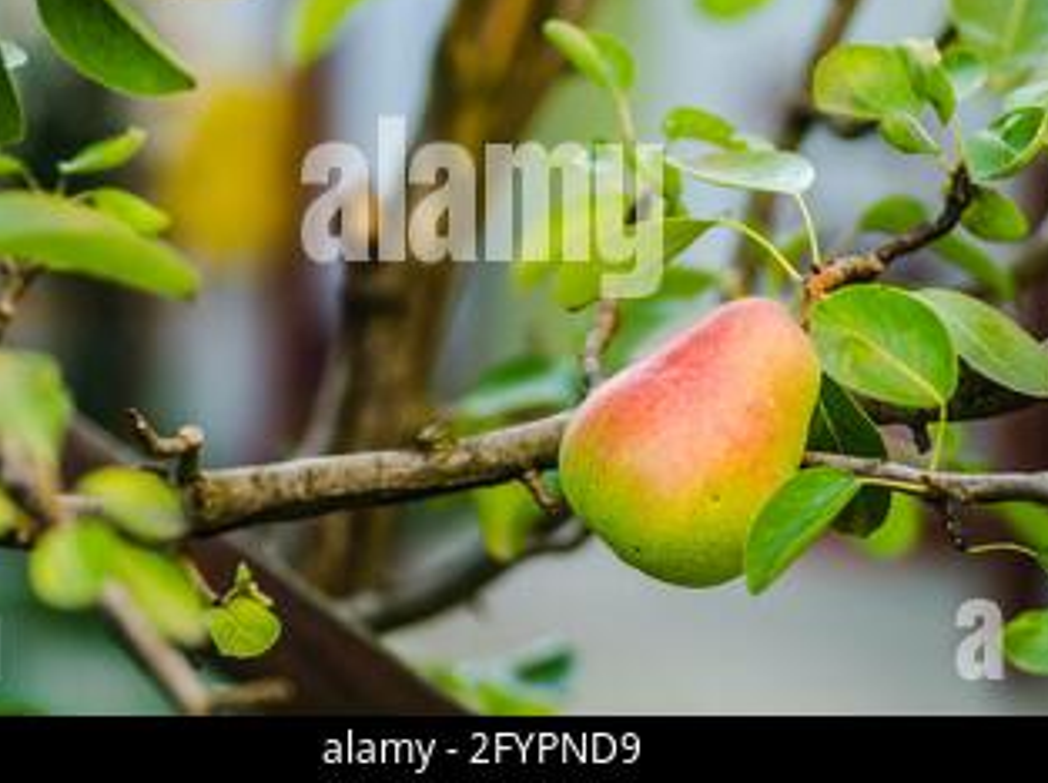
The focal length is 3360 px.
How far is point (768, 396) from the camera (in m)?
0.979
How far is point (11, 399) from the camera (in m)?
0.823
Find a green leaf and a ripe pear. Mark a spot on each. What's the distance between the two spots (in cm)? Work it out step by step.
Green leaf: at (68, 242), depth ~ 83.6 cm
Ripe pear: at (694, 443), depth ~ 97.4 cm
Offset across the image ~ 17.4 cm
Depth offset = 97.4 - 83.6 = 13.8 cm
Straight-line distance = sqrt(offset across the image**2 + depth offset**2) = sqrt(17.4**2 + 13.8**2) = 22.2 cm
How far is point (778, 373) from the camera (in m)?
0.985
